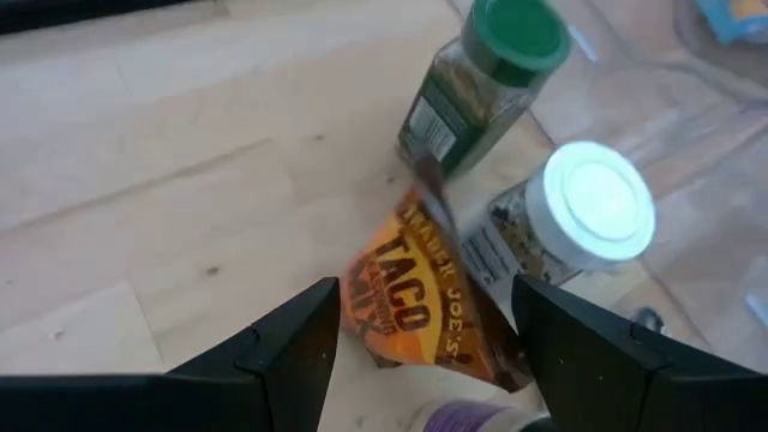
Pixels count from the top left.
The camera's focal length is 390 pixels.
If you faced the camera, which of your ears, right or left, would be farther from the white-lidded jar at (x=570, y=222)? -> Right
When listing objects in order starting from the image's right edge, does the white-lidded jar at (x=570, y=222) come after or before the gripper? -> Before
